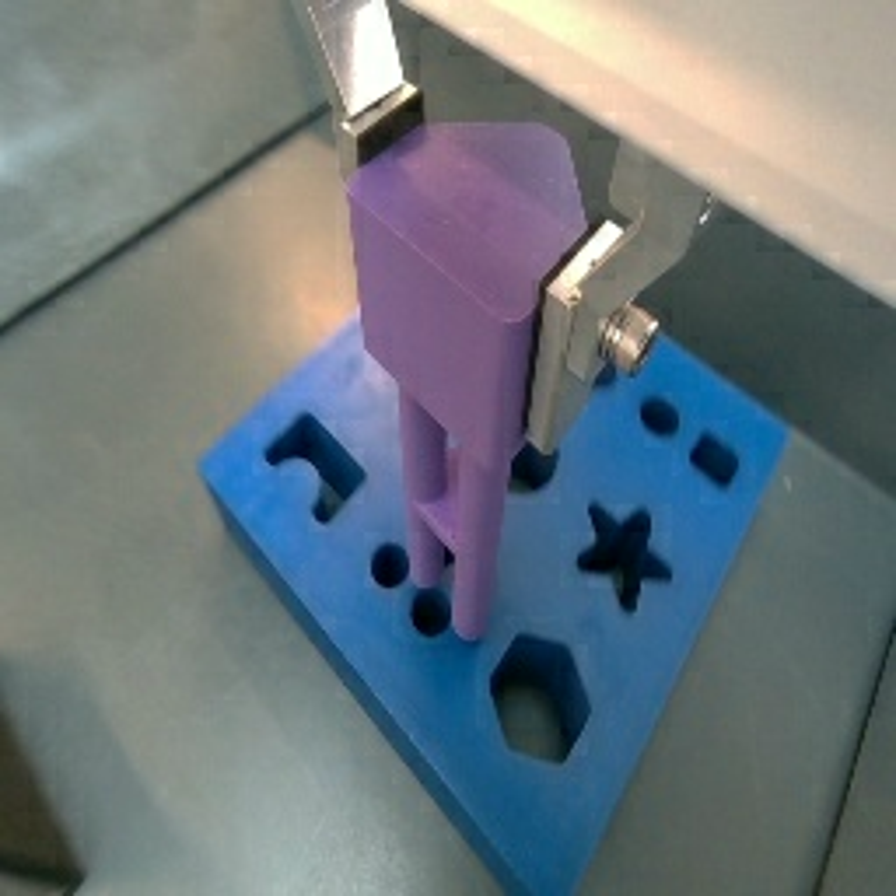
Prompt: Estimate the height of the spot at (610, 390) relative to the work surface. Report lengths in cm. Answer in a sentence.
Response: Its height is 4.9 cm.

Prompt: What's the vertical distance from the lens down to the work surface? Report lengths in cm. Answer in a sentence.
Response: It's 28.3 cm up.

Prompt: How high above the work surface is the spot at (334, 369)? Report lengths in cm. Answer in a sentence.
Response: It's 4.9 cm up.

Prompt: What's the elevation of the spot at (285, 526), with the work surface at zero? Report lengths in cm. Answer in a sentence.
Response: It's 4.9 cm up.

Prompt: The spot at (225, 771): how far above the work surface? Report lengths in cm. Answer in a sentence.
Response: It's 0.0 cm up.

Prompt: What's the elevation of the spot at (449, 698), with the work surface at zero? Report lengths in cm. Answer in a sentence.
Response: It's 4.9 cm up.

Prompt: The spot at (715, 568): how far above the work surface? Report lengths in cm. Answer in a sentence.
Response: Its height is 4.8 cm.

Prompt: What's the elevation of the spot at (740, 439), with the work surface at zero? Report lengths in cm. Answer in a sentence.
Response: Its height is 4.9 cm.

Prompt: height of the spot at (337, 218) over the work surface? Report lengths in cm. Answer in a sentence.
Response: Its height is 0.0 cm.

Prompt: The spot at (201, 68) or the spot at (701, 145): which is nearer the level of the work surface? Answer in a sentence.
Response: It's the spot at (201, 68).

